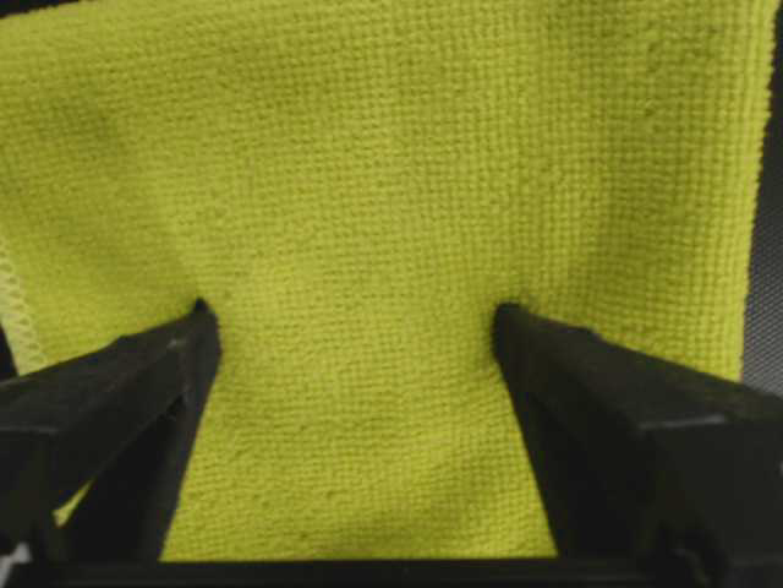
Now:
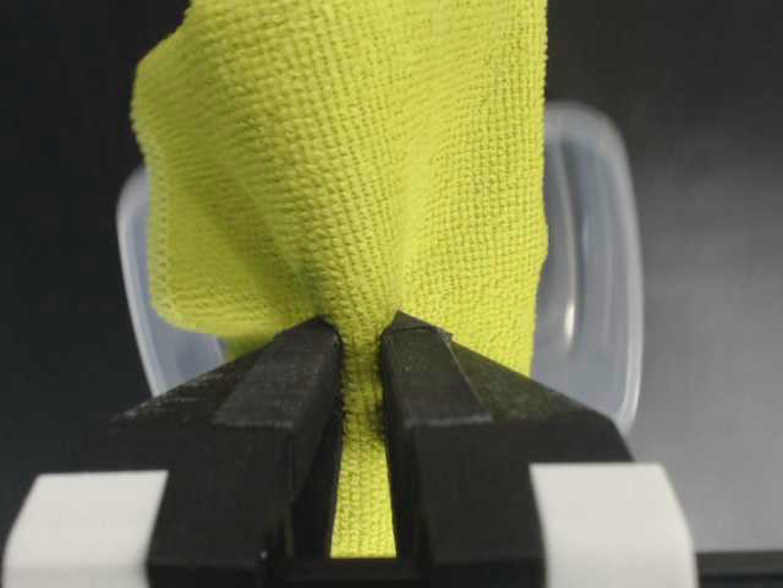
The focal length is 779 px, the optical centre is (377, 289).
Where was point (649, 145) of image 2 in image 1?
out of view
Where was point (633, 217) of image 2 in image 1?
out of view
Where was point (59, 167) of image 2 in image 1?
out of view
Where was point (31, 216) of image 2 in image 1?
out of view
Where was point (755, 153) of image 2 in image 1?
out of view
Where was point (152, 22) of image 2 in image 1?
out of view
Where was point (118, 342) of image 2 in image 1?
out of view
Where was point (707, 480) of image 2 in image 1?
out of view
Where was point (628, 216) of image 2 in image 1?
out of view
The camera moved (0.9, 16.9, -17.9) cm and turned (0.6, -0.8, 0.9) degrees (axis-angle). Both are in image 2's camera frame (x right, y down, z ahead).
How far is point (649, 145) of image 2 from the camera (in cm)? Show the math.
In image 1: out of view, so can't triangulate
Depth ≈ 34.3 cm
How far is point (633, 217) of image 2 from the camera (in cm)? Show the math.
In image 1: out of view, so can't triangulate
Depth ≈ 34.8 cm
